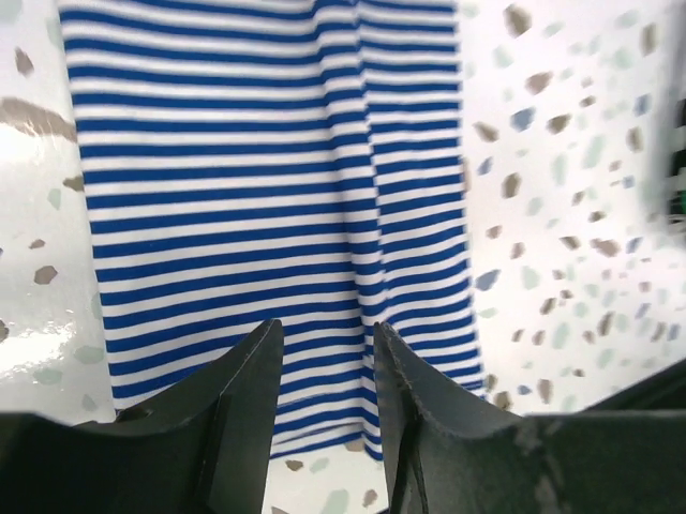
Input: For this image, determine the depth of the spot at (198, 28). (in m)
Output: 0.175 m
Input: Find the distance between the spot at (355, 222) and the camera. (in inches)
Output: 8.2 in
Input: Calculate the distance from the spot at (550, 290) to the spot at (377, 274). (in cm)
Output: 14.2 cm
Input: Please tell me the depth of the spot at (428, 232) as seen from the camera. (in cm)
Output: 23.6 cm
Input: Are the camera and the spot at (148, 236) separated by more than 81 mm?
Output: Yes
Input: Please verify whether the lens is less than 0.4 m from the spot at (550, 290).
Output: Yes
